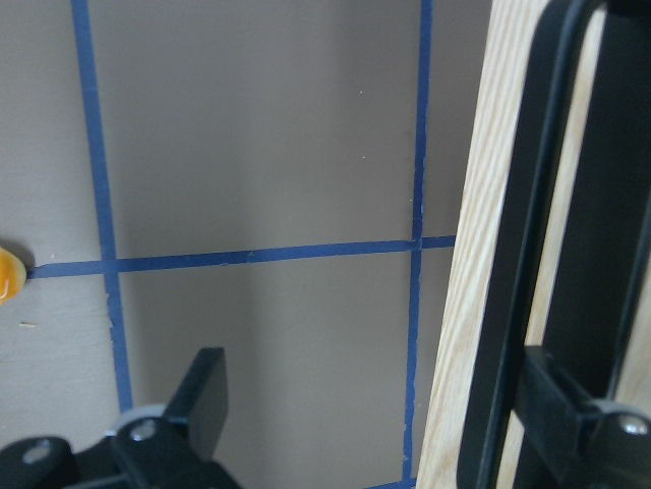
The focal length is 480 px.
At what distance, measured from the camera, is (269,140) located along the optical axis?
34.6 cm

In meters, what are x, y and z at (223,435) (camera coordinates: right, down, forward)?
(-0.091, 0.158, 0.390)

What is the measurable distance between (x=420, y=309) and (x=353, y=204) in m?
0.113

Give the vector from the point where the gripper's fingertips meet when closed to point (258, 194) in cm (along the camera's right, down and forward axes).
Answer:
(-6.7, -7.5, 19.4)

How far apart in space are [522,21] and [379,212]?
0.238 m

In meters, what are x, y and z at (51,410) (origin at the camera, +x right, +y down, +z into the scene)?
(-0.207, 0.123, 0.348)

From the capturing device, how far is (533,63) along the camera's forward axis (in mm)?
121

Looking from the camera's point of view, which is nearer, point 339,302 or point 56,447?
point 56,447

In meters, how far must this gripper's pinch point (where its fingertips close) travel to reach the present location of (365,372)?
0.264

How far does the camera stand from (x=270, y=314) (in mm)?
377

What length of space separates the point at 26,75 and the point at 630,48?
325 mm

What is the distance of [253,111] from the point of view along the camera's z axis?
33.9 centimetres

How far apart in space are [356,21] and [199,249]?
0.200 metres

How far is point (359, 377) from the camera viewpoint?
41.2 centimetres

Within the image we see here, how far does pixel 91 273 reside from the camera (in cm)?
33.4

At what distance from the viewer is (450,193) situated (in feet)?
1.294

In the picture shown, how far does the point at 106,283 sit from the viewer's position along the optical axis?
0.338 metres

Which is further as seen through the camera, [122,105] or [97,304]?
[97,304]

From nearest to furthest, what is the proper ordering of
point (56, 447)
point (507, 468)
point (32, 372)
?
point (56, 447), point (507, 468), point (32, 372)

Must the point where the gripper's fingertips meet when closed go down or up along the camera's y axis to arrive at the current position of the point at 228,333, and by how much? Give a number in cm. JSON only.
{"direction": "down", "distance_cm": 3.2}

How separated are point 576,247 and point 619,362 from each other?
0.035m

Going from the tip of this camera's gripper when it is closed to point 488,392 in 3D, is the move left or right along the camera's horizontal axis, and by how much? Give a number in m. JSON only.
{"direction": "right", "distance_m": 0.033}

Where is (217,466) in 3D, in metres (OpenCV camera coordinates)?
(-0.020, 0.038, 0.082)

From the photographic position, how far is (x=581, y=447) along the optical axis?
10.3cm

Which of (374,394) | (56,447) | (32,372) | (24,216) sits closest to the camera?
(56,447)

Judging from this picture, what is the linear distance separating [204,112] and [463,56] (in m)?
0.202

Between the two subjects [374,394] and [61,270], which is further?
[374,394]
